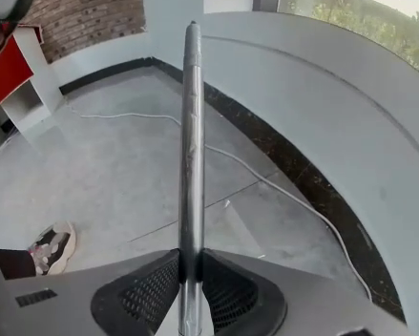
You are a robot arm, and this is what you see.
Ranking the handle @ (191, 150) and the surface at (179, 65) by distance from the camera, which comes out farther? Answer in JSON.
Answer: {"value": "surface at (179, 65)"}
Tell me how far into the scene the surface at (117, 93) sits, measured from the camera. (Unit: meters) Answer in JSON.
Answer: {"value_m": 0.79}
If I'm looking through this camera, how far away is the surface at (108, 63)? (Unit: meters) Answer in JSON.
Answer: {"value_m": 1.03}
